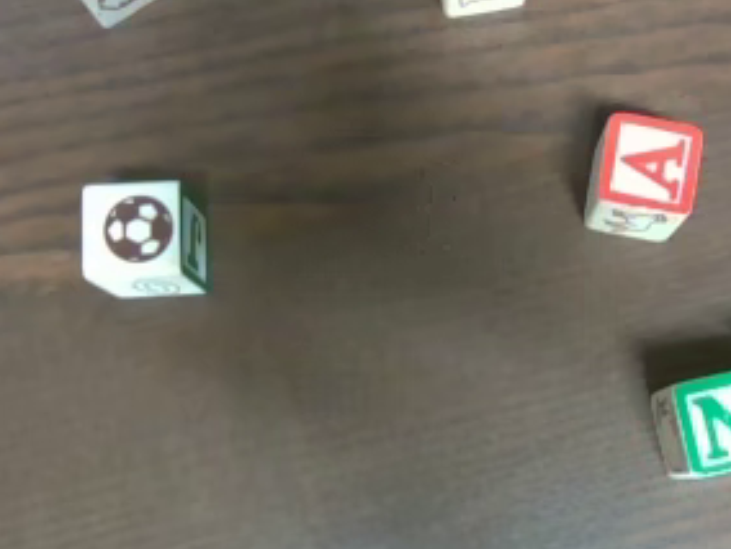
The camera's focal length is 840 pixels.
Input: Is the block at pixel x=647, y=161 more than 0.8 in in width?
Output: Yes
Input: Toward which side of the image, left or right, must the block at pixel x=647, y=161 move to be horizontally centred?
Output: Left
